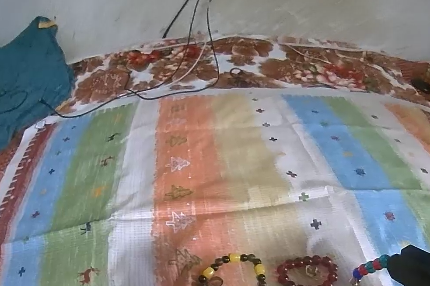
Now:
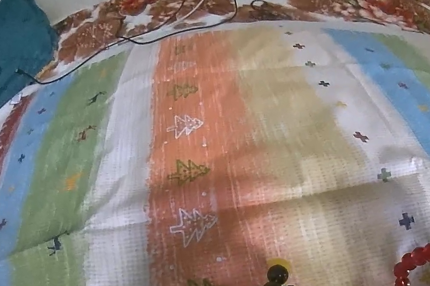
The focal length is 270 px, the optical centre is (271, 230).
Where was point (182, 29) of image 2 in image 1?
[177, 91]
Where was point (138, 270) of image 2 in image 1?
[144, 244]
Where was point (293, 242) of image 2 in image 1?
[239, 233]
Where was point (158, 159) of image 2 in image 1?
[159, 183]
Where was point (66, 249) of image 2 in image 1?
[95, 230]
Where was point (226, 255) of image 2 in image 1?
[199, 237]
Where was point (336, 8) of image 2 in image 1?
[297, 75]
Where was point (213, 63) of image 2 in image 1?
[198, 121]
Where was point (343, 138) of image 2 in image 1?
[279, 175]
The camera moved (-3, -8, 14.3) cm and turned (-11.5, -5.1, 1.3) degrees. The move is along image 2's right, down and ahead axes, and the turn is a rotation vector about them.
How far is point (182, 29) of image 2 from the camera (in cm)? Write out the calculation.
Match in image 1: (177, 91)
Lens distortion: too large to triangulate
Depth by eye ~ 40.3 cm
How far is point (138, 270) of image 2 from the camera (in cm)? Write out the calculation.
Match in image 1: (144, 244)
Lens distortion: too large to triangulate
Depth by eye ~ 20.3 cm
